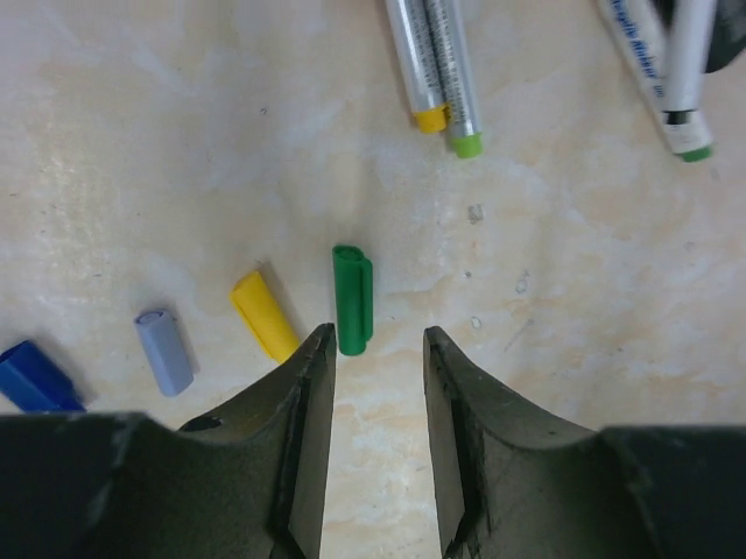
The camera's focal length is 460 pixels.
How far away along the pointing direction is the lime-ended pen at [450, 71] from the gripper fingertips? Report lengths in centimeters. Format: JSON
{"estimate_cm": 6.2}

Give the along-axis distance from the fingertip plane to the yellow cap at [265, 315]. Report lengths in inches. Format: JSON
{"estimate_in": 0.5}

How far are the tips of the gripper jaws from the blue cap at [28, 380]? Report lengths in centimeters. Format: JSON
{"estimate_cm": 12.0}

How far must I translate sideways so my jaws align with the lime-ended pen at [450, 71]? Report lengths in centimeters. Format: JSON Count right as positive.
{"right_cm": 2.1}

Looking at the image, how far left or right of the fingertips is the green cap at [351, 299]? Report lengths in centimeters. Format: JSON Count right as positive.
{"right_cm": -1.1}

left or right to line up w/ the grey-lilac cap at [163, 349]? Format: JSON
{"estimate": "left"}

